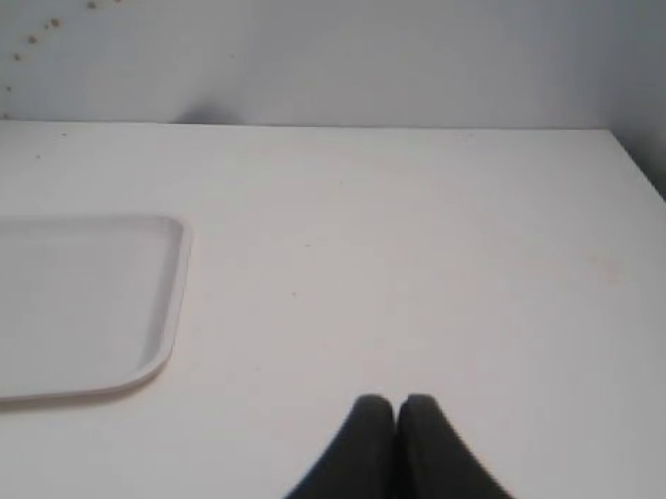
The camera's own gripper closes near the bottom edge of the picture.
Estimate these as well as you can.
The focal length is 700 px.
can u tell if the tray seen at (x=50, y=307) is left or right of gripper left
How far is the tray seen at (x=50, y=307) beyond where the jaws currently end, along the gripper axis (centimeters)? 32 cm
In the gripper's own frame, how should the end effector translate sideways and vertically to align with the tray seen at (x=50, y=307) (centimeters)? 21 cm left, 10 cm down
